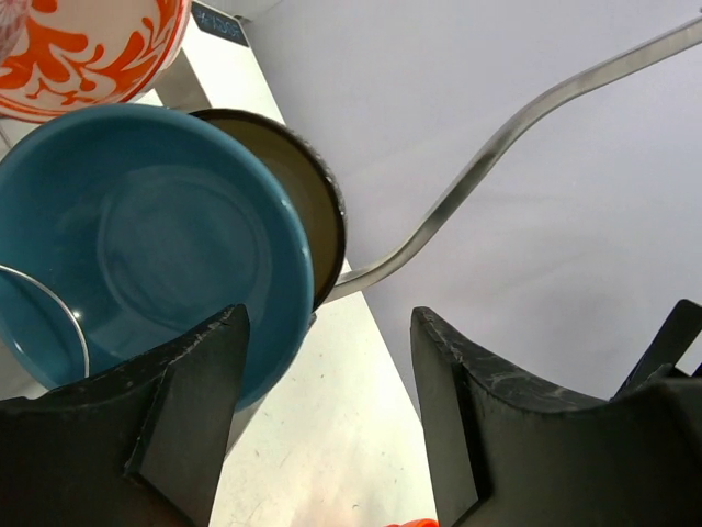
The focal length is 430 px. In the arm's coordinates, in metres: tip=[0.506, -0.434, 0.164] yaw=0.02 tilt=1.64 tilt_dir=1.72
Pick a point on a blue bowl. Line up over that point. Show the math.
Blue bowl: pixel (151, 222)
Where the gripper would land: (298, 327)
Gap right in the picture ≈ -0.045 m
Gap up in the picture ≈ 0.038 m
Picture right, in the arm's axes = (cos(yaw), sin(yaw)) = (cos(0.02), sin(0.02)) = (1.000, 0.020)
Picture up, in the arm's axes = (-sin(yaw), cos(yaw)) = (-0.020, 1.000)
Move = gap right × picture right + gap up × picture up = -0.045 × (1.000, 0.020) + 0.038 × (-0.020, 1.000) = (-0.046, 0.037) m
Goal = tip + move = (0.506, -0.434) + (-0.046, 0.037) = (0.460, -0.397) m
Length of the move = √((-0.046)² + 0.037²) = 0.059 m
Lined up before moving (within 0.02 m)? 0.059 ≥ 0.02, so no
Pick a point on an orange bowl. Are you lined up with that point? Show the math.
Orange bowl: pixel (83, 54)
Where the gripper would land: (298, 327)
Gap right in the picture ≈ -0.104 m
Gap up in the picture ≈ 0.113 m
Picture right, in the arm's axes = (cos(yaw), sin(yaw)) = (cos(0.02), sin(0.02)) = (1.000, 0.020)
Picture up, in the arm's axes = (-sin(yaw), cos(yaw)) = (-0.020, 1.000)
Move = gap right × picture right + gap up × picture up = -0.104 × (1.000, 0.020) + 0.113 × (-0.020, 1.000) = (-0.106, 0.111) m
Goal = tip + move = (0.506, -0.434) + (-0.106, 0.111) = (0.400, -0.323) m
Length of the move = √((-0.106)² + 0.111²) = 0.153 m
Lined up (within 0.02 m)? 0.153 ≥ 0.02, so no
